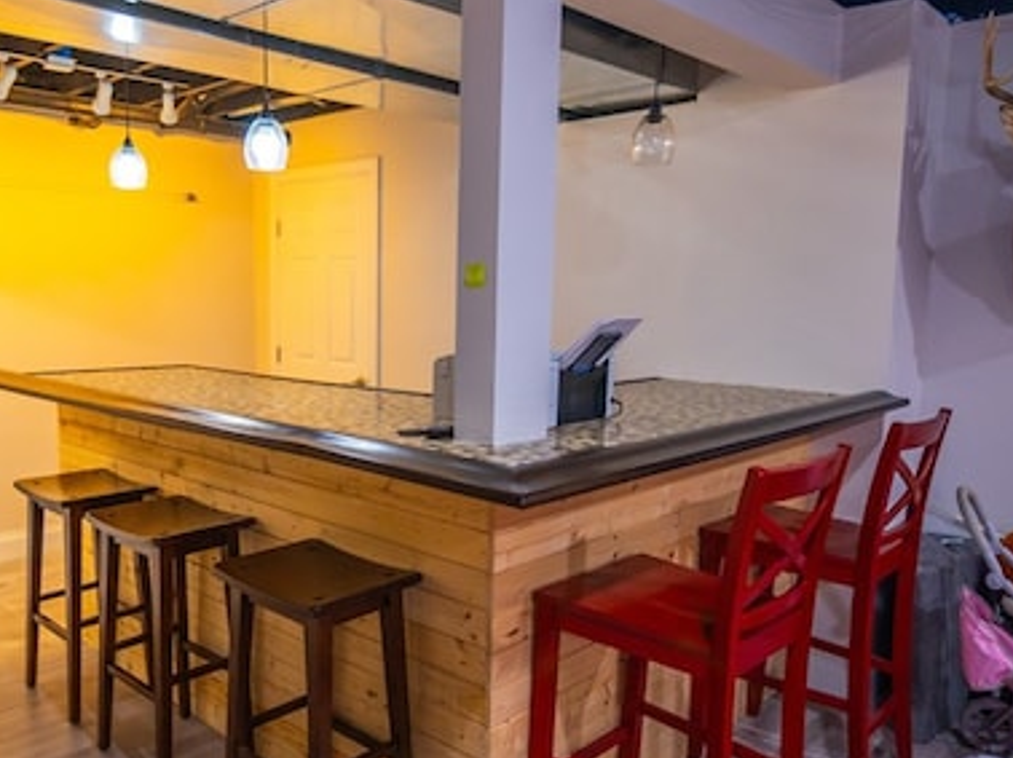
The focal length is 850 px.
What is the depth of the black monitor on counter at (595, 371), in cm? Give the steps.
Edges: (606, 321), (572, 425)
Physical size ≈ 31.1 cm
Size in pixels = √((606 − 572)² + (425 − 321)²) = 109 px
Depth = focal length × physical size / size in pixels = 850 × 31.1 / 109 = 242.5 cm
